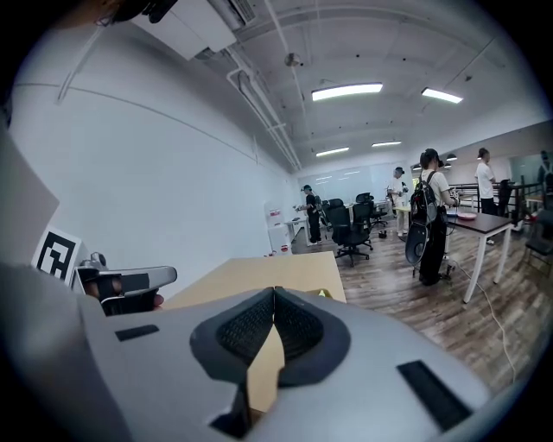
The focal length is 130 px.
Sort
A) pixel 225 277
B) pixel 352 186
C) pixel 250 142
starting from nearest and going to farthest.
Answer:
1. pixel 225 277
2. pixel 250 142
3. pixel 352 186

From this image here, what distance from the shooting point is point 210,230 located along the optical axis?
109.2 centimetres

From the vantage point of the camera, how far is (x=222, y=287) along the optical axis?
0.736 m

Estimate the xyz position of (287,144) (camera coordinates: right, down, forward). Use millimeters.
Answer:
(271, -2044, 3132)

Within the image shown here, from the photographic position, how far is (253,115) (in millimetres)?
2379

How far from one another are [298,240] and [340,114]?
400.3 centimetres

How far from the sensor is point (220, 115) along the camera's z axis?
1339 millimetres

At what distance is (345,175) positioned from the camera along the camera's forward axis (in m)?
4.333

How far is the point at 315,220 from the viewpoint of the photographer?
10.671 ft

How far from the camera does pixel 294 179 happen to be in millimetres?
4966

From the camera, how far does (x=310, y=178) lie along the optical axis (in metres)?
4.758

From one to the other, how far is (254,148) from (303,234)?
3265 mm

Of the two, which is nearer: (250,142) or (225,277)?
(225,277)

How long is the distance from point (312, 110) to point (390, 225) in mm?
4079

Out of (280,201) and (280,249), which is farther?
(280,201)

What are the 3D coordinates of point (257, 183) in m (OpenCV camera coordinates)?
(-0.328, -0.664, 2.173)

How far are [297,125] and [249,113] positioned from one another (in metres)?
1.856

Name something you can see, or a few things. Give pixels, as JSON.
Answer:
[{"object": "dish", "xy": [321, 293]}]
